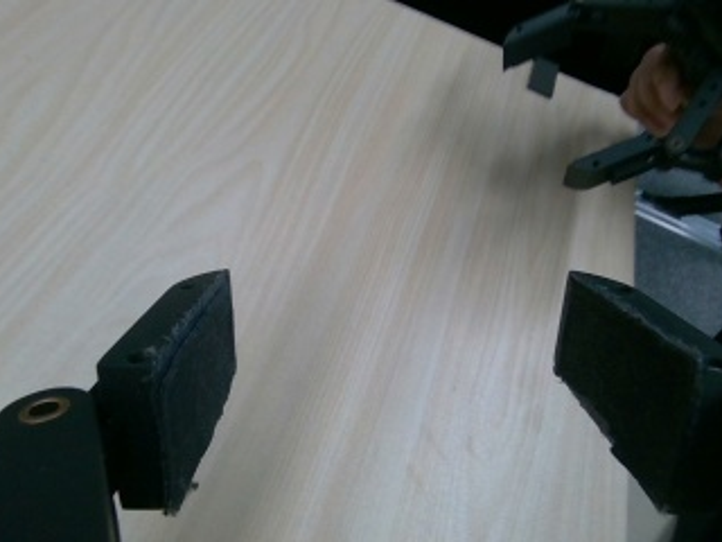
From the viewpoint of this photo, pixel 443,287 is 10.6 inches away.
The estimated depth of pixel 526,353 from the camera is 10.2 inches.
Checking pixel 188,181 against pixel 28,504, the farther from the camera turns out to be pixel 188,181.
distance from pixel 526,353 to pixel 39,199 is roughly 10.3 inches
Pixel 443,287 and pixel 490,321 are 1.2 inches apart.
Straight-line distance, pixel 386,254 to pixel 188,181: 4.6 inches.
Measured from the camera, pixel 490,321 is 10.4 inches away.
